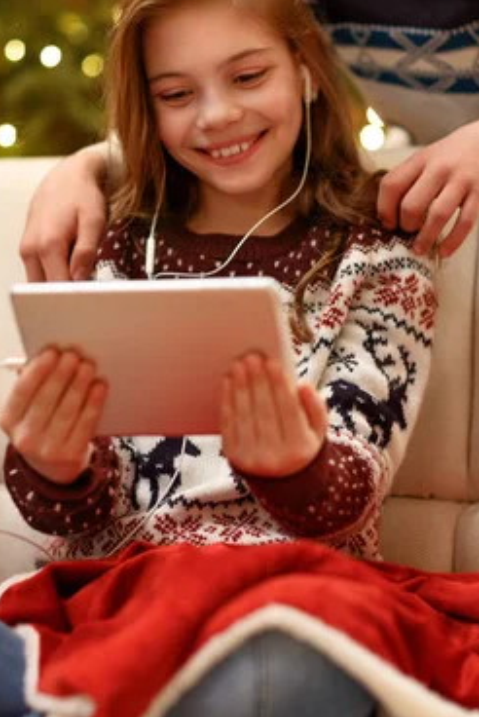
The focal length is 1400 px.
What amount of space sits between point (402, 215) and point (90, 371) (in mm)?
442

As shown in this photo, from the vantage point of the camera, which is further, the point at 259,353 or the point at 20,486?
the point at 20,486

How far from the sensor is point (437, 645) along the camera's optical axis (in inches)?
44.9

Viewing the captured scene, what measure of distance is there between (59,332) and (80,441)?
12 cm

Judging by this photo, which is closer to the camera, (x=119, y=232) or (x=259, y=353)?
(x=259, y=353)

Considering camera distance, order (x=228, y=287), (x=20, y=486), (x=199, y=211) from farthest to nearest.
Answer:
(x=199, y=211) > (x=20, y=486) > (x=228, y=287)

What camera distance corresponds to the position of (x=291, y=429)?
1.21 meters

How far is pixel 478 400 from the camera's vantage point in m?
1.59

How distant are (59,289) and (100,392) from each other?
124 millimetres

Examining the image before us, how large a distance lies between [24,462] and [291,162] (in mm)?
486

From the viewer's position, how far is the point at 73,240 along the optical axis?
63.3 inches

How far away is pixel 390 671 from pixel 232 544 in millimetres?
288

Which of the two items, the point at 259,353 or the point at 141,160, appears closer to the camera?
the point at 259,353

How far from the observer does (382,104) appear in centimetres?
181

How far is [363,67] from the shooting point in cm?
175

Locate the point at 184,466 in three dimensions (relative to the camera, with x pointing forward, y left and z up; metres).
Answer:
(1.48, 0.06, -0.11)

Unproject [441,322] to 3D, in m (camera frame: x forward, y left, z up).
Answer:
(1.62, -0.23, 0.04)

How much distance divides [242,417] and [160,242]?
457 millimetres

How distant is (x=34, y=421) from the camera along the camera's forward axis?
1.22 m

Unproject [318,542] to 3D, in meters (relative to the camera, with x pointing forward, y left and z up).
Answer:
(1.35, -0.08, -0.18)

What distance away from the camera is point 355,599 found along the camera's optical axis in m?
1.10

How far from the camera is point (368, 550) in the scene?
4.68 feet

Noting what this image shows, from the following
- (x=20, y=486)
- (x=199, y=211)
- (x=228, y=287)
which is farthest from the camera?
(x=199, y=211)
